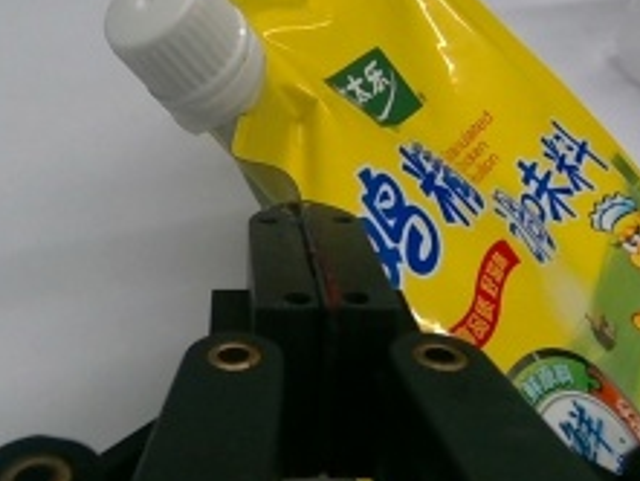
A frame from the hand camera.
**How far off is the white screw cap at x=183, y=36 from whoever took this picture?**
That's 105 millimeters.

**How far off is the spot at pixel x=386, y=152 from whoever took this picture?**
That's 139 millimeters.

**How far off is the spot at pixel x=30, y=204 from whoever took this picture?**
That's 201 millimeters.

**How far off is the spot at pixel x=299, y=73 from whoever took this picture?**
That's 136 millimeters.

**How far off is the spot at pixel x=415, y=433 from whoever took this picture?**
That's 67 millimeters.

**How far off is the spot at pixel x=621, y=91 from whoever took this picture?**
That's 318 millimeters.

**What's farther from the viewpoint: the spot at pixel x=230, y=352 or the spot at pixel x=241, y=59?**
The spot at pixel x=241, y=59 is the more distant one.

